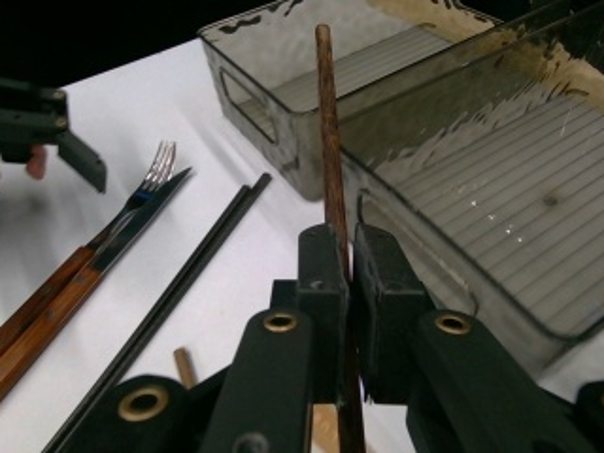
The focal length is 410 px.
| the bin seen at (563,189) distance to camera (cm) | 28.0 |
| the surface at (238,204)-the surface at (263,61) closer to camera | surface at (238,204) |
| camera range to the surface at (234,267) (cm) | 26.8 |
